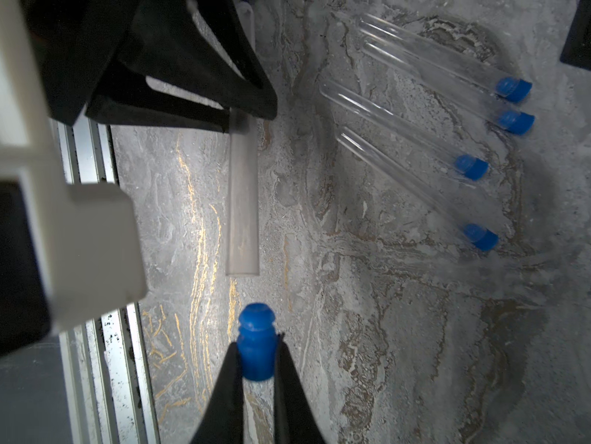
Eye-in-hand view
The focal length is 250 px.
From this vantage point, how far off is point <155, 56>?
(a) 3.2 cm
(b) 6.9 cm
b
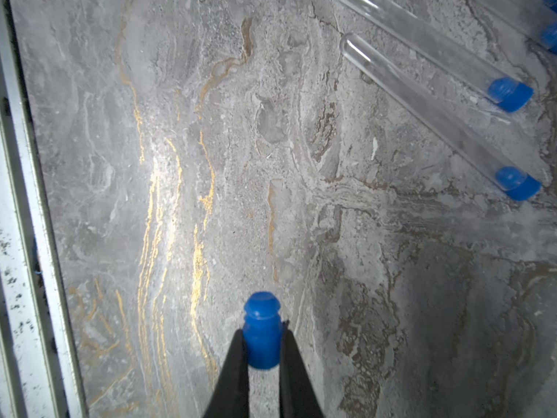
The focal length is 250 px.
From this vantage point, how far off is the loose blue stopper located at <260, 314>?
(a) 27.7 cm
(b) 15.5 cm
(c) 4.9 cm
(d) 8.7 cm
d
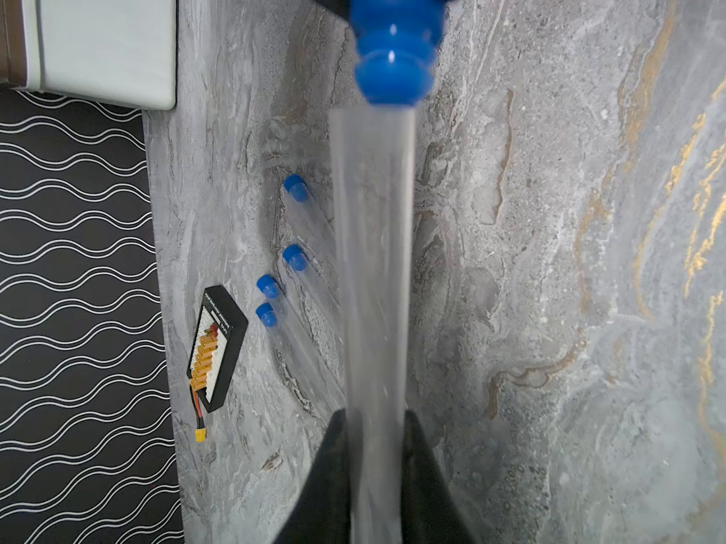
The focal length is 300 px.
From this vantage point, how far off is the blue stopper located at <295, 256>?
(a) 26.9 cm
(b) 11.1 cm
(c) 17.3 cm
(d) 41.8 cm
a
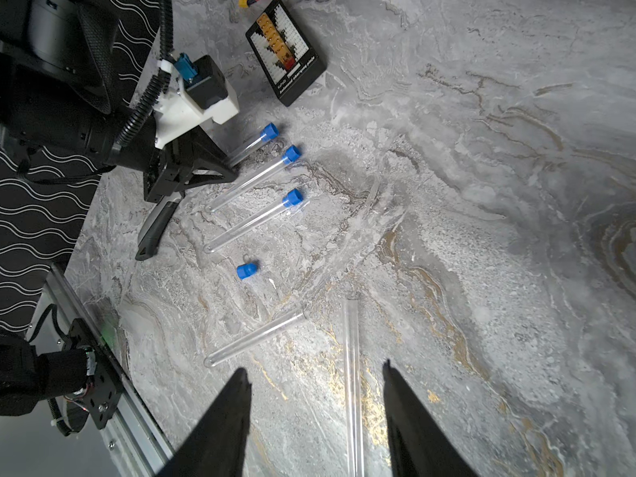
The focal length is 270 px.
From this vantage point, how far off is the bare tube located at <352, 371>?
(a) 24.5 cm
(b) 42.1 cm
a
